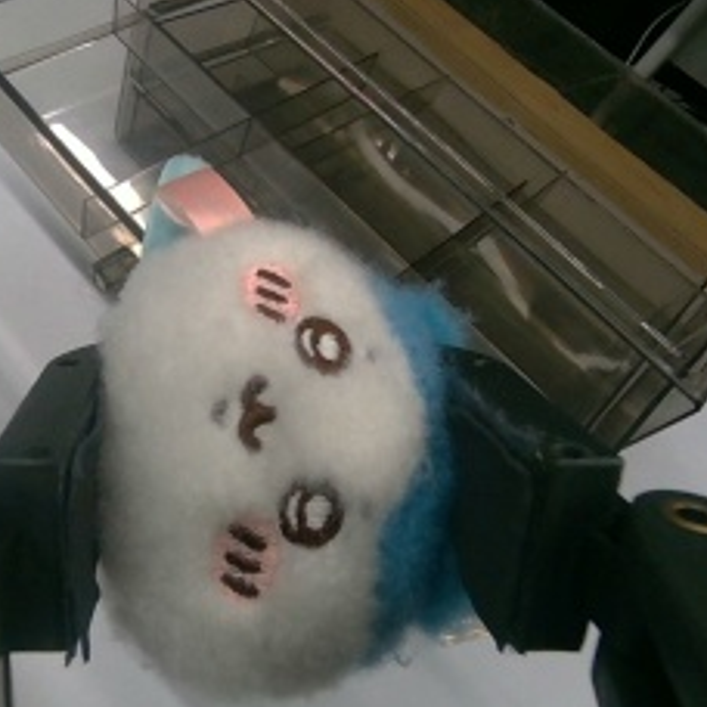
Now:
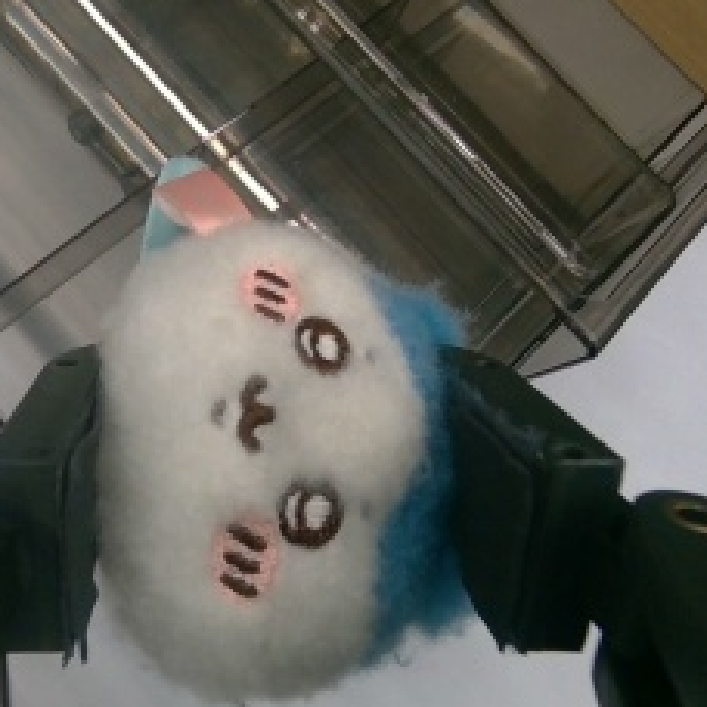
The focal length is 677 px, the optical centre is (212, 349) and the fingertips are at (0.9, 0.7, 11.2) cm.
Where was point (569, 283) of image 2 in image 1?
[673, 360]
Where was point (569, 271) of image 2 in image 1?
[670, 352]
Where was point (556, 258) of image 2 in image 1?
[661, 343]
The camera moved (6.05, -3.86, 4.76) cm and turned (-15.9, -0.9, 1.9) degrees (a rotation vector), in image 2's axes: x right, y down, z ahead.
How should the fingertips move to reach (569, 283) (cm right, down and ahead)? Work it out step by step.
Match in image 1: (673, 360)
Lens distortion: small
With the camera's turn undone = (673, 360) rotated by (15.9, 0.9, -1.9) degrees = (704, 150)
Shift in x = 704 - 569 = 135 px
Pixels from centre = 704 - 212 = 492 px
Depth = (focal length * move right - pixels from centre * move ahead) / shift = (677 * 6.05 - 492 * 4.76) / 135 = (4095.85 - 2341.92) / 135 = 1753.93 / 135 = 13.0 cm
Right of the camera = (x - centre x) * depth / focal length = (569 - 212) * 13.0 / 677 = 6.9 cm
Down from the camera = (y - centre y) * depth / focal length = (283 - 349) * 13.0 / 677 = -1.3 cm
Offset = (right, down, depth) - fingertips = (6.9, -1.3, 13.0) - (0.9, 0.7, 11.2) = (6.0, -2.0, 1.8) cm
Between the fingers? no
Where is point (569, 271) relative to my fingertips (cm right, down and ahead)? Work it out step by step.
Match in image 1: (670, 352)
Lens distortion: small
With the camera's turn undone = (670, 352) rotated by (15.9, 0.9, -1.9) degrees = (702, 142)
Shift in x = 702 - 569 = 133 px
Pixels from centre = 702 - 212 = 490 px
Depth = (focal length * move right - pixels from centre * move ahead) / shift = (677 * 6.05 - 490 * 4.76) / 133 = (4095.85 - 2332.4) / 133 = 1763.45 / 133 = 13.3 cm
Right of the camera = (x - centre x) * depth / focal length = (569 - 212) * 13.3 / 677 = 7.0 cm
Down from the camera = (y - centre y) * depth / focal length = (271 - 349) * 13.3 / 677 = -1.5 cm
Offset = (right, down, depth) - fingertips = (7.0, -1.5, 13.3) - (0.9, 0.7, 11.2) = (6.1, -2.2, 2.1) cm
Between the fingers? no
